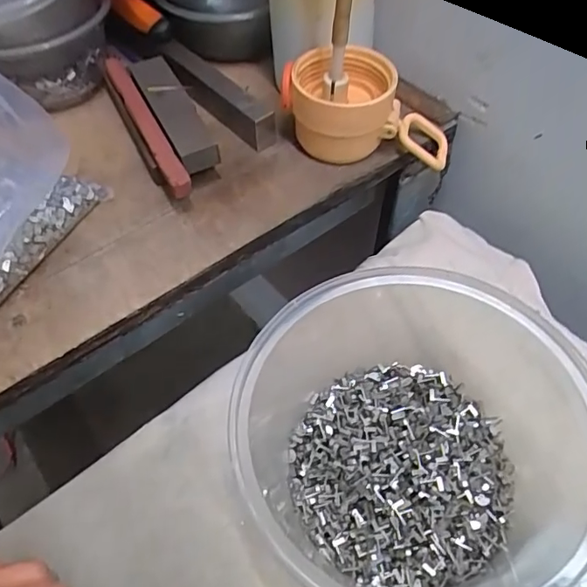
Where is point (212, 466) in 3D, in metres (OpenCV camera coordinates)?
(-0.039, 0.084, 0.256)

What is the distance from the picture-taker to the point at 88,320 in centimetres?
28.1

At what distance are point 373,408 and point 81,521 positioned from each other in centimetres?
14.7

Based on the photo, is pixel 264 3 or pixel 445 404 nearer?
pixel 445 404

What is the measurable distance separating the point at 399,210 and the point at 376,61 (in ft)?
0.35

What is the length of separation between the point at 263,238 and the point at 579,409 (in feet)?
0.61

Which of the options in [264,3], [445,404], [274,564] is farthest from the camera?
[264,3]

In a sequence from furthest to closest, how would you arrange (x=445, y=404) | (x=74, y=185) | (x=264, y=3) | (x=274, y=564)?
1. (x=264, y=3)
2. (x=74, y=185)
3. (x=445, y=404)
4. (x=274, y=564)

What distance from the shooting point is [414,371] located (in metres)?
0.27

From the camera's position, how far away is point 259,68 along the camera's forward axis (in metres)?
0.41

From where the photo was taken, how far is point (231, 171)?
0.35 metres

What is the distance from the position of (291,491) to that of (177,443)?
0.206 ft

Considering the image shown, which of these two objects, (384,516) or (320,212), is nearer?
(384,516)

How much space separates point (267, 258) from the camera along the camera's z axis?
36.6cm

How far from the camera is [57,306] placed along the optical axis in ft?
0.95

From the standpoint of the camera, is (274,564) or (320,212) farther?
(320,212)

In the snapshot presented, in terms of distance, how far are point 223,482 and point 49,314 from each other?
5.15 inches

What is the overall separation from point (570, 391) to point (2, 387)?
0.26m

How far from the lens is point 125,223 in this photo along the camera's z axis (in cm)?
32.1

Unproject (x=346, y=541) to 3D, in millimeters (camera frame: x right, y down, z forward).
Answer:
(24, 111, 237)

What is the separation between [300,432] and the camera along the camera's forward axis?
0.26 m

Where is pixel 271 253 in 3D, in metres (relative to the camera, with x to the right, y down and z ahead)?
(-0.015, -0.027, 0.361)

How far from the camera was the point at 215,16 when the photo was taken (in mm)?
360
